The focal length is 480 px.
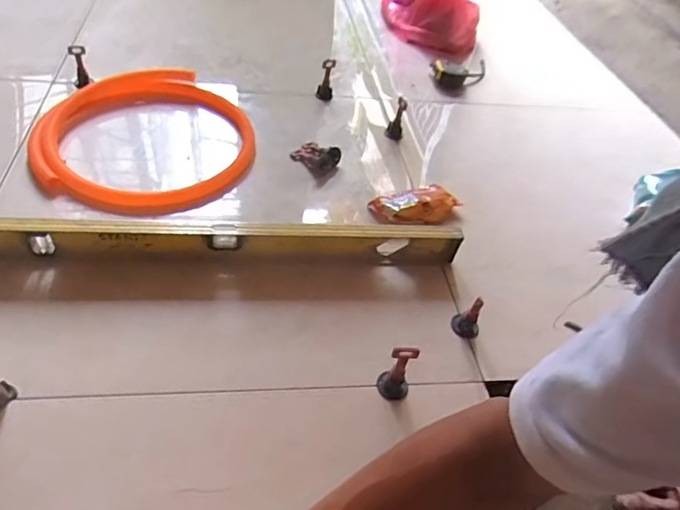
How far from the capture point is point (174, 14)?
1078mm

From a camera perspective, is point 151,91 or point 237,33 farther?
point 237,33

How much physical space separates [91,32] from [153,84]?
0.297 m

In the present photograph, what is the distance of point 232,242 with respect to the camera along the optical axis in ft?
1.919

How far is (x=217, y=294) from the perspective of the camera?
0.586 meters

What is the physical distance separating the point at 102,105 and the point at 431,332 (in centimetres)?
66.5

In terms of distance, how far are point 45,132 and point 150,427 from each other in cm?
49.4

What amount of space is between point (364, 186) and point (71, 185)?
44.0 centimetres

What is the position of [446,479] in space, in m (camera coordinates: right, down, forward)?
(0.071, 0.152, 0.332)

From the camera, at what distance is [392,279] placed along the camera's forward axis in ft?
2.095

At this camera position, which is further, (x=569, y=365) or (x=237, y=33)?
(x=237, y=33)

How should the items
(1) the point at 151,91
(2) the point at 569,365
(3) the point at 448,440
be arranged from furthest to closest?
(1) the point at 151,91, (3) the point at 448,440, (2) the point at 569,365

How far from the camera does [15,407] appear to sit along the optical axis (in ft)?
1.461

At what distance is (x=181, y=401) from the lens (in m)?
0.477

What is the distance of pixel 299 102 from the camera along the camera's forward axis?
91.9cm

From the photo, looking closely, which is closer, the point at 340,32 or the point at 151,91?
the point at 151,91

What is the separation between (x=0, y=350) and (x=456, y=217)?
1.996 feet

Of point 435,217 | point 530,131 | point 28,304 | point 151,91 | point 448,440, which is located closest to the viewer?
point 448,440

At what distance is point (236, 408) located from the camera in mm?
485

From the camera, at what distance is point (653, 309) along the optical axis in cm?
21.9

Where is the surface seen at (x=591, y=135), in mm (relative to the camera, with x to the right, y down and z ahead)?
(484, -231, 970)

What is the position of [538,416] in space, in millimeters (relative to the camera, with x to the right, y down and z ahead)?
(103, 85, 260)

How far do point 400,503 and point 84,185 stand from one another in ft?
1.844
